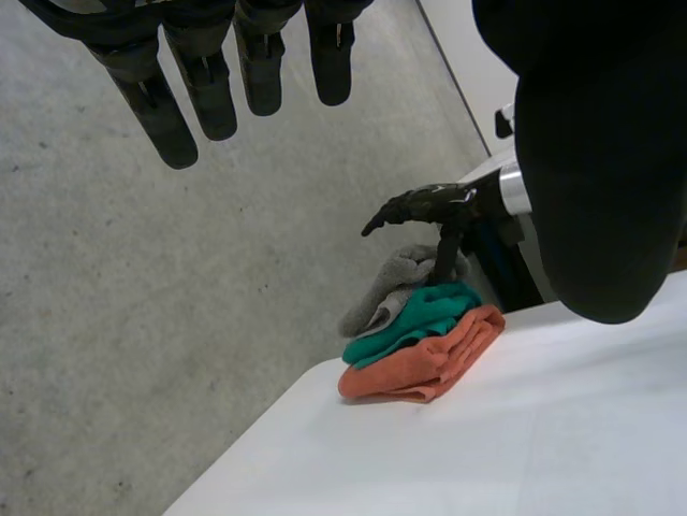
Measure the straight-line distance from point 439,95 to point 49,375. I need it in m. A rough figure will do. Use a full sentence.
As the crow flies, point 439,95 to point 49,375 is 2.16 meters.
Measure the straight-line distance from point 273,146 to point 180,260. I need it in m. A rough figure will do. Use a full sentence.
As the crow flies, point 273,146 to point 180,260 is 0.44 meters.
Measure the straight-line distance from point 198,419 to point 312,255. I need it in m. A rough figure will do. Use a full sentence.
As the crow flies, point 198,419 to point 312,255 is 0.49 meters.
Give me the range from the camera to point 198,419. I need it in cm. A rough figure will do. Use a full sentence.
Seen from the camera, point 198,419 lies at a depth of 72 centimeters.
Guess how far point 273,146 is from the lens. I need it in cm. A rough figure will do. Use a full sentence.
Point 273,146 appears at a camera distance of 110 centimeters.
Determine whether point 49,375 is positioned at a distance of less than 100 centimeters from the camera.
Yes
